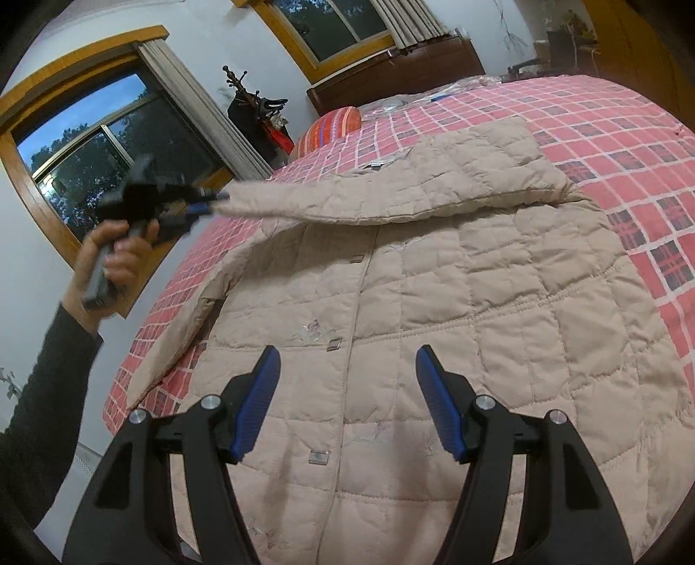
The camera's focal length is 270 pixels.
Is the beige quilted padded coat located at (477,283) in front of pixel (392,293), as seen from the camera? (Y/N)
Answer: Y
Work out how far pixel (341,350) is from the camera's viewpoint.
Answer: 21.0 centimeters
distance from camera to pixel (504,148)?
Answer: 24.5 centimeters
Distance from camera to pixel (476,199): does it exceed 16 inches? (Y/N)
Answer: N
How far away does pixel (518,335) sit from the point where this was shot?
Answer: 14.1 centimeters
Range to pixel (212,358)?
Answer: 29.0 centimeters
